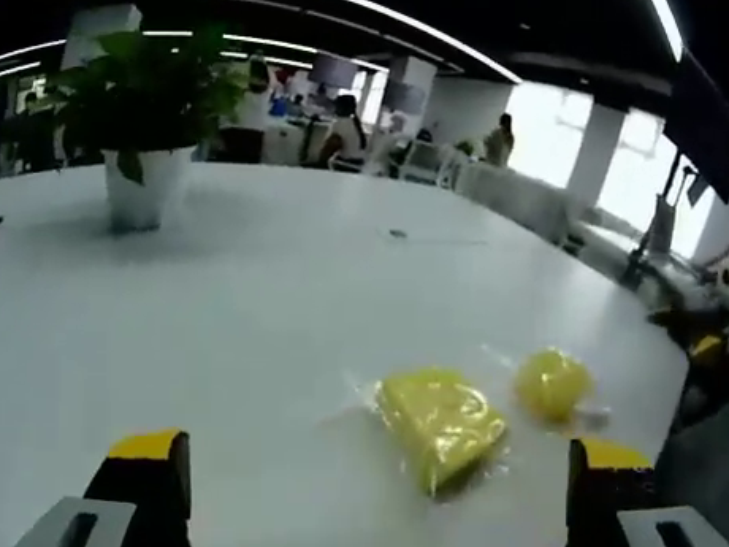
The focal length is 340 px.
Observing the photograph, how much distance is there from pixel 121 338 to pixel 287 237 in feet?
1.08

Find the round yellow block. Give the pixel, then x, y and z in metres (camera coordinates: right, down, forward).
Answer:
[549, 382], at (0.179, 0.106, 0.279)

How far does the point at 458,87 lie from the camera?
5.79 metres

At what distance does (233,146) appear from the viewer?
92.90 inches

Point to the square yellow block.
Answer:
(438,419)

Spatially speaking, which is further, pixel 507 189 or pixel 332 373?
pixel 507 189

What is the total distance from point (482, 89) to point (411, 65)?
1437mm

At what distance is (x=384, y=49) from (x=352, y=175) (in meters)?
6.31

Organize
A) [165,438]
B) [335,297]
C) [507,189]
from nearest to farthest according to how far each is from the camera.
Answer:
[165,438]
[335,297]
[507,189]

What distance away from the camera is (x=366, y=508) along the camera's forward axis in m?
0.18

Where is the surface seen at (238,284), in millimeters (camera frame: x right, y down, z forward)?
(-150, 13, 381)

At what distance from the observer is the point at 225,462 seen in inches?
7.28

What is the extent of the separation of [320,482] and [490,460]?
0.437 feet

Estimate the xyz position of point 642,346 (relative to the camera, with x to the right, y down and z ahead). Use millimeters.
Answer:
(553, 142, 488)

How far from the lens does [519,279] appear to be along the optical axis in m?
0.62

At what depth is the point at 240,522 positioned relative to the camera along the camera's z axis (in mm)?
149

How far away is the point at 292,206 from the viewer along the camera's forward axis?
692mm

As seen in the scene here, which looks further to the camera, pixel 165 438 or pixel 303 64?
pixel 303 64

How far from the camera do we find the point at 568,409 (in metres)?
0.27
